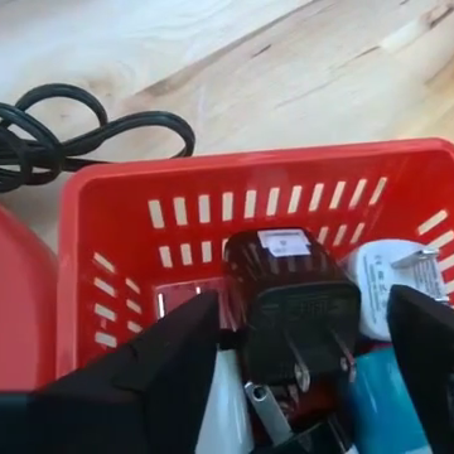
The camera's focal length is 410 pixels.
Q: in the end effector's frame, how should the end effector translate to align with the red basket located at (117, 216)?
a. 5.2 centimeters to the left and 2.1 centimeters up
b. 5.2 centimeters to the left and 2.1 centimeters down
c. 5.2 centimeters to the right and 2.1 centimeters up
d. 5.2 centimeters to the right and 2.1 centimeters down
a.

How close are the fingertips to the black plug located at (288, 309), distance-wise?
0.8 centimeters.

